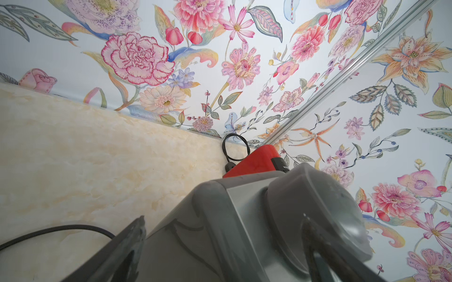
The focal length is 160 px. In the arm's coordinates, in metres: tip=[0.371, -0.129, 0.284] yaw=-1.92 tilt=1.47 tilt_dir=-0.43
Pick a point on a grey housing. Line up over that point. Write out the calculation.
Grey housing: pixel (220, 232)
Going straight down, the gripper lands at: (214, 233)
Gap right in the image ≈ 0.003 m
Gap up in the image ≈ 0.001 m
Image right, in the arm's axes = (cos(yaw), sin(yaw)) = (cos(-1.92), sin(-1.92)) = (-0.342, -0.940)
Image up, in the arm's axes = (-sin(yaw), cos(yaw)) = (0.940, -0.342)
Move = gap right * image right + gap up * image up = 0.003 * (-0.342, -0.940) + 0.001 * (0.940, -0.342) = (0.000, -0.003) m
Goal = tip + move = (0.371, -0.129) + (0.000, -0.003) = (0.371, -0.132) m
Distance to move = sqrt(0.000^2 + (-0.003)^2) = 0.003 m
Lined up before moving (within 0.02 m)? 0.003 < 0.02, so yes
